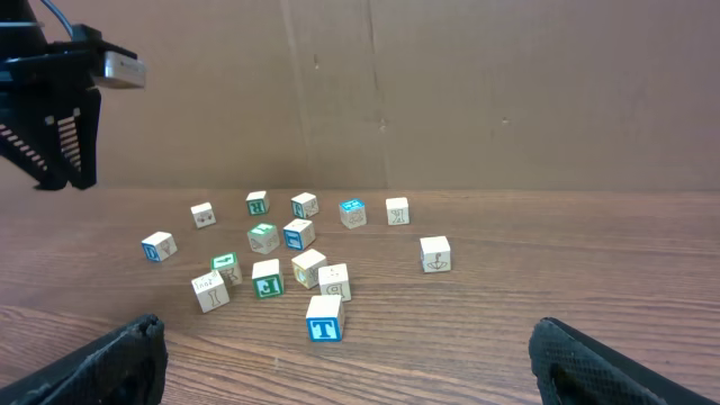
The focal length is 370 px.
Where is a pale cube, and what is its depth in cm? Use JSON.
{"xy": [208, 285], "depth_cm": 40.0}
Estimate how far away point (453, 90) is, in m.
0.54
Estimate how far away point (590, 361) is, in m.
0.07
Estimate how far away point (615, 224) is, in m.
0.46
